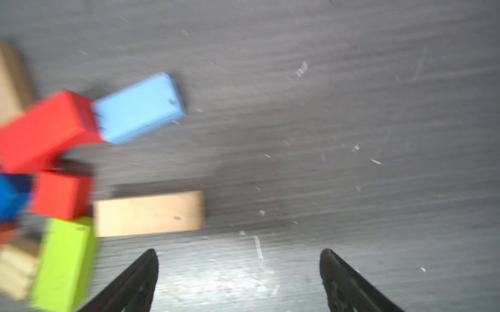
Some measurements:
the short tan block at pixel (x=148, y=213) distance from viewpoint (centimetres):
12.3
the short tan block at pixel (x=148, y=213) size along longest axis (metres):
0.079
